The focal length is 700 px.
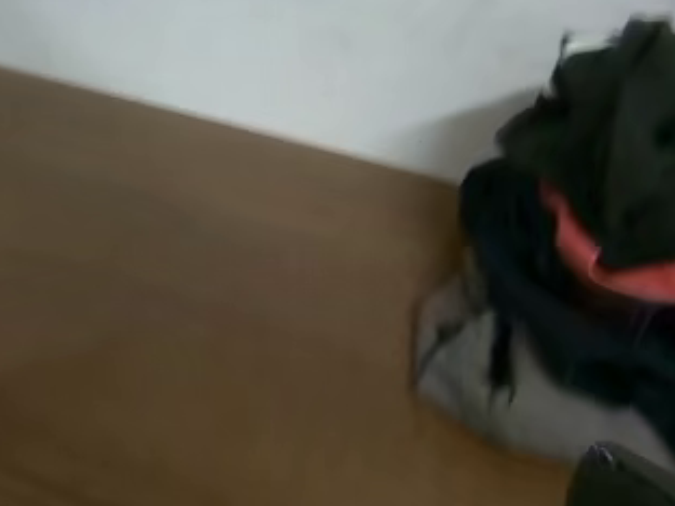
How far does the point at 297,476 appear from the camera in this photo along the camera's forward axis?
1.044 feet

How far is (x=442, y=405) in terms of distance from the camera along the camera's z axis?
1.225 ft

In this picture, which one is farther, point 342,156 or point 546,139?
point 342,156

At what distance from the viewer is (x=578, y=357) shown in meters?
0.341

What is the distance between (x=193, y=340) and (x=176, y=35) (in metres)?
0.325

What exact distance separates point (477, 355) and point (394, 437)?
60 millimetres

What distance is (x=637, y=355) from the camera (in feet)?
1.126

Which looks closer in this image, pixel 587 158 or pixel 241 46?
pixel 587 158

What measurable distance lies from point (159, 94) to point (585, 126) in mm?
370

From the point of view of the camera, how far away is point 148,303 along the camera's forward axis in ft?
1.290

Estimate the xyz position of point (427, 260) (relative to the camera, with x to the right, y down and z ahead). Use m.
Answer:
(0.060, 0.005, 0.502)

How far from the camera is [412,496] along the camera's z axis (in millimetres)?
325

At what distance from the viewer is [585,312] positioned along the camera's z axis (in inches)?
14.27

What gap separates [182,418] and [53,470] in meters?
0.064

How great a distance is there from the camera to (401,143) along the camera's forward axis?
610 millimetres

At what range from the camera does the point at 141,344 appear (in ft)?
1.197

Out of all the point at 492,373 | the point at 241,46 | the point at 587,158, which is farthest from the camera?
the point at 241,46

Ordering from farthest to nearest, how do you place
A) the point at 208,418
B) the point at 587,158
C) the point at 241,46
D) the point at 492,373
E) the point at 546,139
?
1. the point at 241,46
2. the point at 546,139
3. the point at 587,158
4. the point at 492,373
5. the point at 208,418

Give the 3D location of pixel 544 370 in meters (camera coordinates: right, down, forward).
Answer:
(0.096, 0.055, 0.350)

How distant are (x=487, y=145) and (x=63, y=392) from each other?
40.5cm

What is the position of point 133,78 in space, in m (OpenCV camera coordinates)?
(-0.187, -0.159, 0.617)

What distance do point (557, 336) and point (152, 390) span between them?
196 mm

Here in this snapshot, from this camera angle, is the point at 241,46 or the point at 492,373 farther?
the point at 241,46
